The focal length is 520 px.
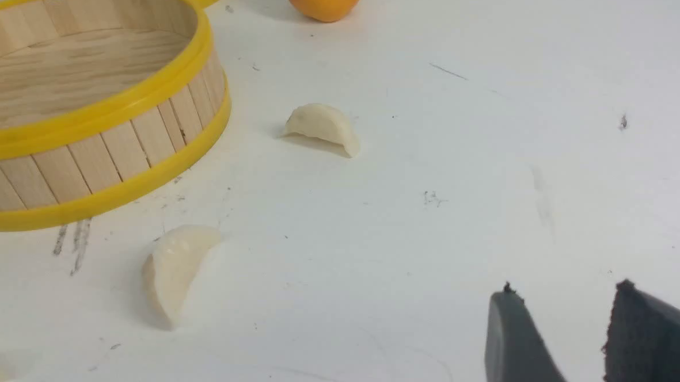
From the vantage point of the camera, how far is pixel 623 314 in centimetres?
9.8

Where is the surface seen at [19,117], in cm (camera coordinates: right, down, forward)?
(-22.1, -5.0, 37.1)

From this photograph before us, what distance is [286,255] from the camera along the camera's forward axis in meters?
0.29

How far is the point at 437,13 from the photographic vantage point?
0.51m

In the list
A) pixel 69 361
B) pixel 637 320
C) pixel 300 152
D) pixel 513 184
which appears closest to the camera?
pixel 637 320

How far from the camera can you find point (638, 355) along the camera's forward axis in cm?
9.2

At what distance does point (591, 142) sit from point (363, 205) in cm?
16.1

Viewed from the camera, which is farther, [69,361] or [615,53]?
[615,53]

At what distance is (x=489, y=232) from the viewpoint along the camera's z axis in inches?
11.55

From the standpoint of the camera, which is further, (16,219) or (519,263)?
(16,219)

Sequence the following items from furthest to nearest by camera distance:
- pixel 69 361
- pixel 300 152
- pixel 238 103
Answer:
pixel 238 103 → pixel 300 152 → pixel 69 361

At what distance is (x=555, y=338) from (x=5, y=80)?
16.70 inches

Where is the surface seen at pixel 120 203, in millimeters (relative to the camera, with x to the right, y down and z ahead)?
(-138, 8, 336)

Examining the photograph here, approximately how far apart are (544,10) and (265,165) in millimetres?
320

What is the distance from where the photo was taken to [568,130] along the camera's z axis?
35.7 centimetres

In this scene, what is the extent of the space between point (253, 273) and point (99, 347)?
82mm

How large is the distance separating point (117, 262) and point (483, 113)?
26.2 cm

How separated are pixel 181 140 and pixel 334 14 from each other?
22.3 centimetres

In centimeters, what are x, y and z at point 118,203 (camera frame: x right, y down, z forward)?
(-13.9, 0.8, 33.5)

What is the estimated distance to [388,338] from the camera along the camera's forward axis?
9.81 inches

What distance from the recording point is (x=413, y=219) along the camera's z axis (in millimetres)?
306

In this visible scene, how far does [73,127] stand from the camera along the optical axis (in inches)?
11.70

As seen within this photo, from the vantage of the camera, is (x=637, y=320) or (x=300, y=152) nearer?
(x=637, y=320)
